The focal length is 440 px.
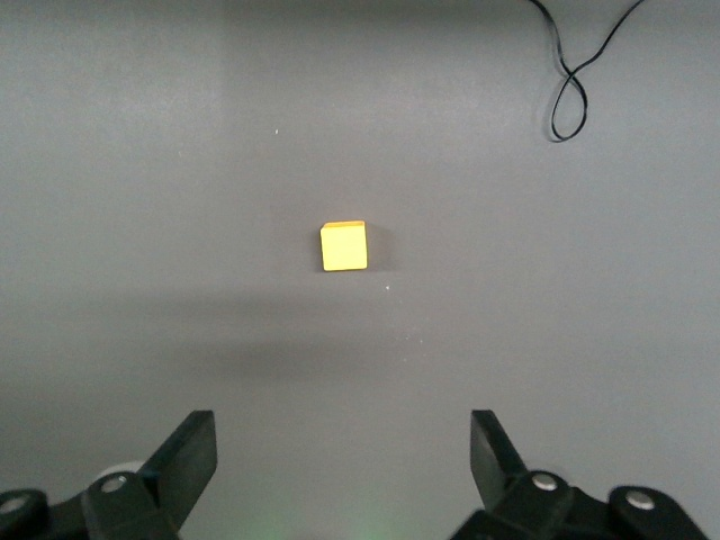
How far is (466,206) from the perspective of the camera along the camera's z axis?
0.54 metres

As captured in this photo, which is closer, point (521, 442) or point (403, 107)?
point (403, 107)

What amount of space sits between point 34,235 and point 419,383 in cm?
53.3

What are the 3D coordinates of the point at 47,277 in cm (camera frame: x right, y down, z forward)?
(-40.9, 0.7, 55.9)

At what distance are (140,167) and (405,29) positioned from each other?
1.160 ft

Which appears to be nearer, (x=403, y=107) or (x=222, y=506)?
(x=403, y=107)

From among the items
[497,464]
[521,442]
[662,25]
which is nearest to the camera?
[497,464]

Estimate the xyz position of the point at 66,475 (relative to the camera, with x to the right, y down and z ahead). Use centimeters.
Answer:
(-43.1, 29.6, 62.8)

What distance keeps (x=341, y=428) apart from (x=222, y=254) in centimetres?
28.7

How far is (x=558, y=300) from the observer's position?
22.14 inches

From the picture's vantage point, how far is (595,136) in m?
0.52

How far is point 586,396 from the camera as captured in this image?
594 millimetres

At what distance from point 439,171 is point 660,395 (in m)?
0.44

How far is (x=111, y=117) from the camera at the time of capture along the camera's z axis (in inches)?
20.19

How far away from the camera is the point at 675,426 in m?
0.60

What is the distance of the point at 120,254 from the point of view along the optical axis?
55.1 centimetres

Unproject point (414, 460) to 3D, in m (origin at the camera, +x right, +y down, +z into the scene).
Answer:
(0.074, 0.269, 0.618)

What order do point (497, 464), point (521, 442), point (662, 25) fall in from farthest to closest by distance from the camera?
point (521, 442) → point (662, 25) → point (497, 464)

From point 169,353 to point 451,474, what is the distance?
16.93 inches

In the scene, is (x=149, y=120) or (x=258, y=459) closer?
(x=149, y=120)

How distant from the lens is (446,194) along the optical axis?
1.745 feet

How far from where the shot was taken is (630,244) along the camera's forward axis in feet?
1.79

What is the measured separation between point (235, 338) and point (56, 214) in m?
0.27
